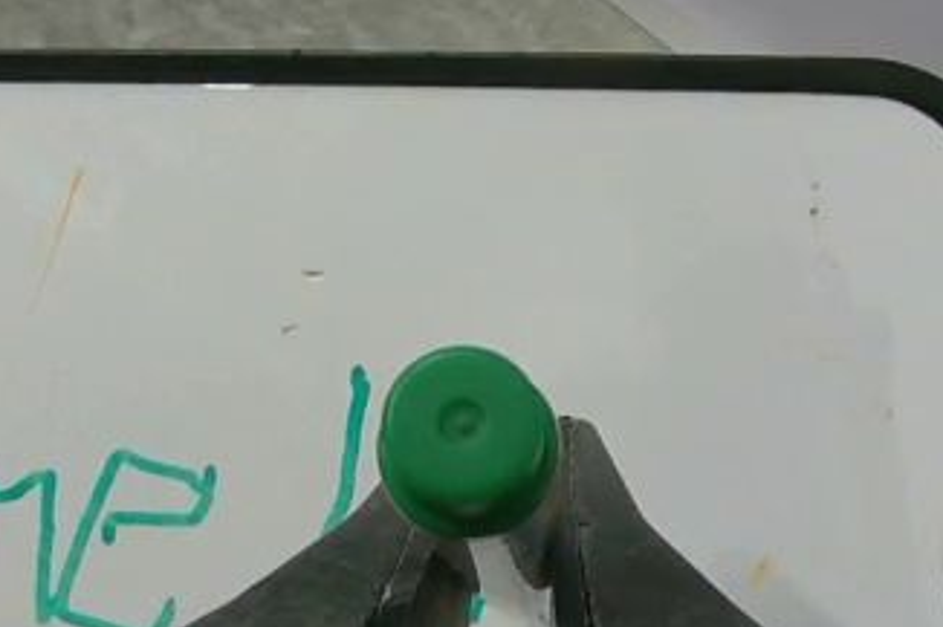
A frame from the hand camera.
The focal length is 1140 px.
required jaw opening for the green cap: 1.5 cm
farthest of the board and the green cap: The board
